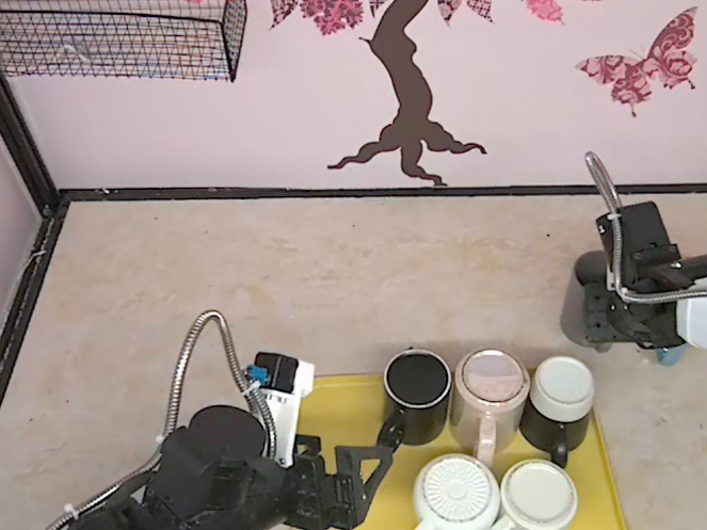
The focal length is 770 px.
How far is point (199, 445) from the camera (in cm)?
53.9
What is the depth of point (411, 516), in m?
0.84
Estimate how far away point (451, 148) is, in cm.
122.8
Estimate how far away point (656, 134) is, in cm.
121.9
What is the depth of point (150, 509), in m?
0.56
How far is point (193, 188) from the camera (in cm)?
125.8
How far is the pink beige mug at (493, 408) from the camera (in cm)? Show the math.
Endpoints: (493, 347), (493, 468)
Physical size ≈ 13.8 cm
Size in the image = 468 − 347 = 121 px
Depth = focal length × physical size ÷ size in the image = 770 × 13.8 ÷ 121 = 87.8 cm
